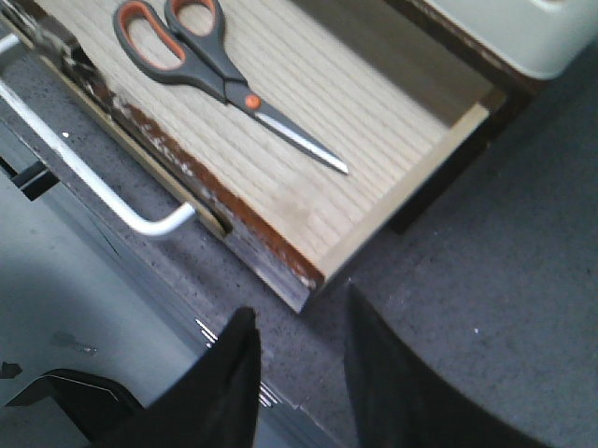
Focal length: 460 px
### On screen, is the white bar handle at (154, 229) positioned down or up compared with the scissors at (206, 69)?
down

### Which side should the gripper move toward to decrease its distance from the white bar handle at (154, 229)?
left

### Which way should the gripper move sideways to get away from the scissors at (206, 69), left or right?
right

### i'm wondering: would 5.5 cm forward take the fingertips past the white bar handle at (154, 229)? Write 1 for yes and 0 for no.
0

